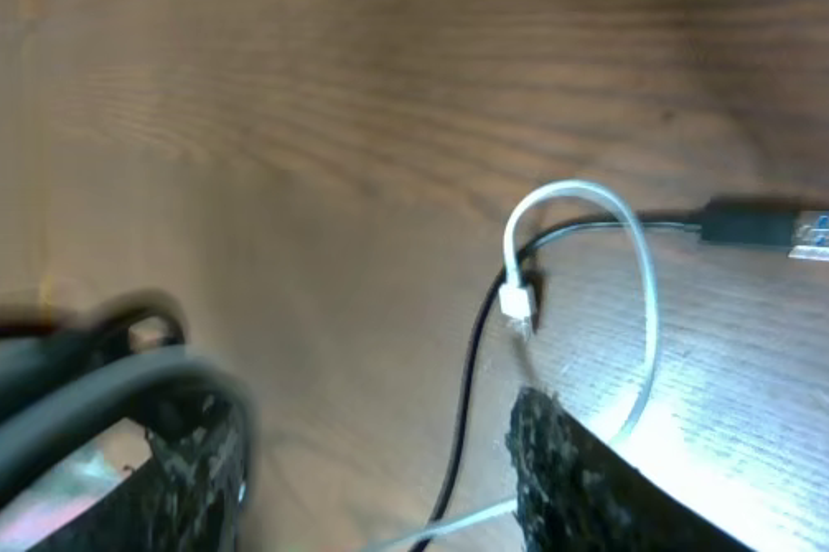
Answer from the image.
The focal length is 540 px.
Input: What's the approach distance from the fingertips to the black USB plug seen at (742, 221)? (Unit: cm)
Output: around 10.2 centimetres
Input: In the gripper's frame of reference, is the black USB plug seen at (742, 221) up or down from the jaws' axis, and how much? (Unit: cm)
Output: 0.5 centimetres up
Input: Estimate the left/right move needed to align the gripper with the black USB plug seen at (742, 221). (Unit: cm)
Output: 13.2 centimetres to the right
